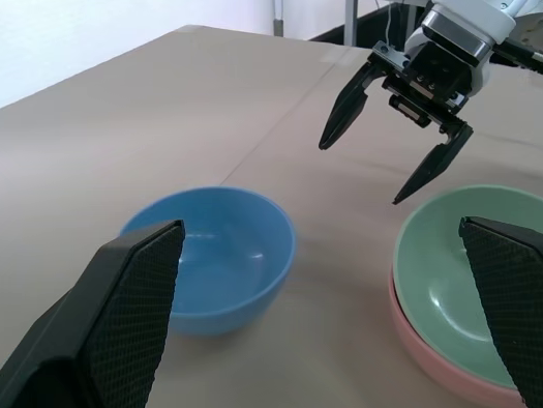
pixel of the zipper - No zipper in this image
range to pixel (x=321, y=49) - 0.79 m
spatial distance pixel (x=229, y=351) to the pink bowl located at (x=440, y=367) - 0.14 m
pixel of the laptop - No laptop in view
